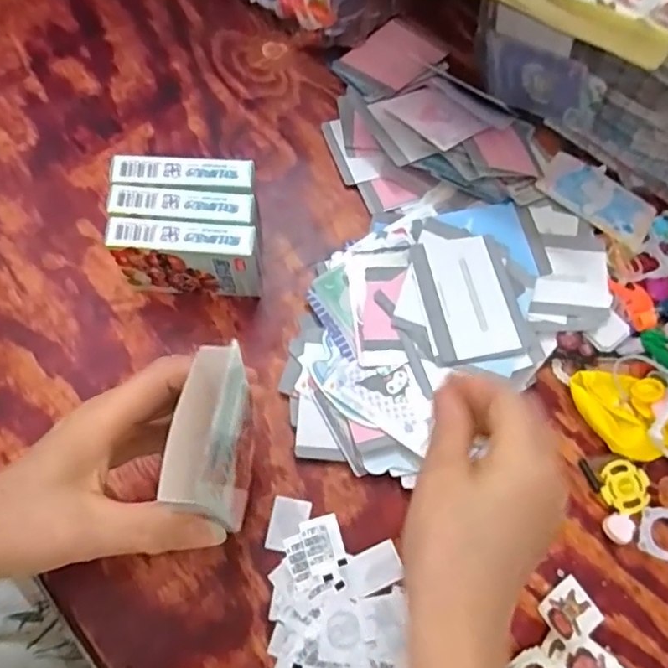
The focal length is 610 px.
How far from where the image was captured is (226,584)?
36.5 centimetres

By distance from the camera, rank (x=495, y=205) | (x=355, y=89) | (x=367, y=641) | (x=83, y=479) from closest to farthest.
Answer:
1. (x=83, y=479)
2. (x=367, y=641)
3. (x=495, y=205)
4. (x=355, y=89)

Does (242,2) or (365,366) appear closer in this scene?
(365,366)

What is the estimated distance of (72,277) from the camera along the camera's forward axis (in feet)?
1.441

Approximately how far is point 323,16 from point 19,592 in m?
0.485

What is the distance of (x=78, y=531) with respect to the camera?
26.1 cm

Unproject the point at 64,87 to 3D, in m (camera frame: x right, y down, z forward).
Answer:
(-0.222, -0.203, 0.501)

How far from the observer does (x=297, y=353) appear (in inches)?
16.41

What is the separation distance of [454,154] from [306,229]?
0.121m

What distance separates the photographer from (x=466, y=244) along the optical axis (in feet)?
1.422

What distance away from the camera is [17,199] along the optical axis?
467 millimetres

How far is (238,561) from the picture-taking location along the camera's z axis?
371mm

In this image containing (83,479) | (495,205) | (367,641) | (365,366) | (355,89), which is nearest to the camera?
(83,479)

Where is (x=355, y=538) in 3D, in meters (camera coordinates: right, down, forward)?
(0.014, 0.127, 0.379)

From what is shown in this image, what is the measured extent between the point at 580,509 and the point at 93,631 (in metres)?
0.304

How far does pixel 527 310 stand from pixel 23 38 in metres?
0.473

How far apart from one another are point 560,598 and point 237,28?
504mm

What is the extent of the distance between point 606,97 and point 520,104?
0.256ft

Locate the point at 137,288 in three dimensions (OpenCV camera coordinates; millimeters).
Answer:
(-140, -32, 434)

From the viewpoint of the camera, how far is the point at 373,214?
0.466 m

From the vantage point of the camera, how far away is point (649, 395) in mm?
392

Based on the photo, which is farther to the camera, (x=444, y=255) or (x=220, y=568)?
(x=444, y=255)

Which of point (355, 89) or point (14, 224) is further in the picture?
point (355, 89)
